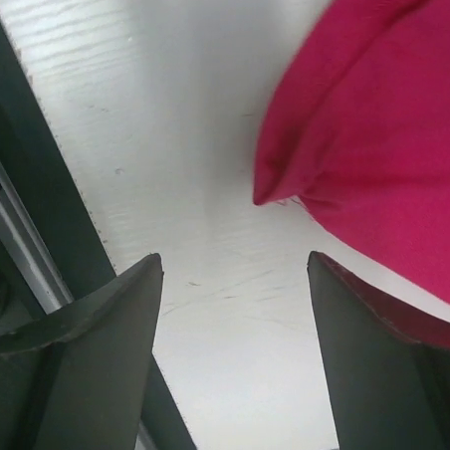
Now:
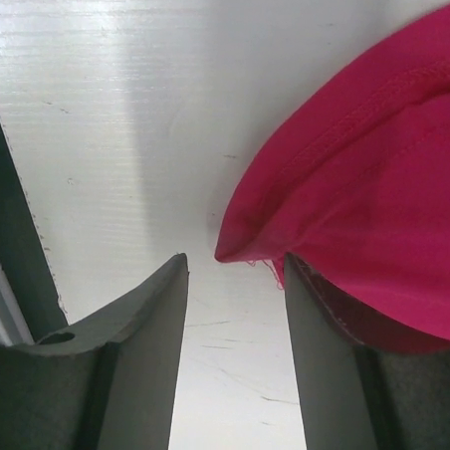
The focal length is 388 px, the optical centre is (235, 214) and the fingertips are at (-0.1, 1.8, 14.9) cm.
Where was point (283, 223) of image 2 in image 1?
[301, 156]
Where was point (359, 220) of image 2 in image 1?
[361, 141]
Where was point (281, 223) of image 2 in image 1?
[300, 157]
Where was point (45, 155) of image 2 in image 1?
[94, 154]
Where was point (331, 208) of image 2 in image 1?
[337, 133]
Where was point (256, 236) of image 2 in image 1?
[282, 176]
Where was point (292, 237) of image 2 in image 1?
[311, 169]
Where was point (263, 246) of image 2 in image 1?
[289, 181]
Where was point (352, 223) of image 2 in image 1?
[357, 142]
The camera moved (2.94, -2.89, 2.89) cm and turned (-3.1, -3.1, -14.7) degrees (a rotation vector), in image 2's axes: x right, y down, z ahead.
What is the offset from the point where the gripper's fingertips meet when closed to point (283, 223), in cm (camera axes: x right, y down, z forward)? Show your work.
Match in image 1: (301, 156)
Lens distortion: small
Corrected for the turn = (301, 156) rotated by (3.1, 3.1, 14.7) degrees = (339, 156)
Parallax in y = 156 − 223 = -67 px
Pixels from centre = 156 − 214 = -58 px
Depth = (focal length × move down − pixels from centre × move ahead) / parallax = (388 × (-2.89) − (-58) × 2.89) / (-67) = (-1121.32 − (-167.62)) / (-67) = -953.7 / (-67) = 14.2 cm
Right of the camera = (x − centre x) × depth / focal length = (283 − 235) × 14.2 / 388 = 1.8 cm
Down from the camera = (y − centre y) × depth / focal length = (223 − 214) × 14.2 / 388 = 0.3 cm
Offset = (right, down, depth) − fingertips = (1.8, 0.3, 14.2) − (-0.1, 1.8, 14.9) = (1.9, -1.5, -0.7) cm
Would closing now pinch that exact spot? maybe
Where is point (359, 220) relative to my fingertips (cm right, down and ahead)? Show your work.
Match in image 1: (361, 141)
Lens distortion: small
Corrected for the turn = (361, 141) rotated by (3.1, 3.1, 14.7) degrees = (403, 156)
Parallax in y = 156 − 220 = -64 px
Pixels from centre = 156 − 214 = -58 px
Depth = (focal length × move down − pixels from centre × move ahead) / parallax = (388 × (-2.89) − (-58) × 2.89) / (-64) = (-1121.32 − (-167.62)) / (-64) = -953.7 / (-64) = 14.9 cm
Right of the camera = (x − centre x) × depth / focal length = (359 − 235) × 14.9 / 388 = 4.8 cm
Down from the camera = (y − centre y) × depth / focal length = (220 − 214) × 14.9 / 388 = 0.2 cm
Offset = (right, down, depth) − fingertips = (4.8, 0.2, 14.9) − (-0.1, 1.8, 14.9) = (4.9, -1.6, 0.0) cm
Would closing now pinch that exact spot? maybe
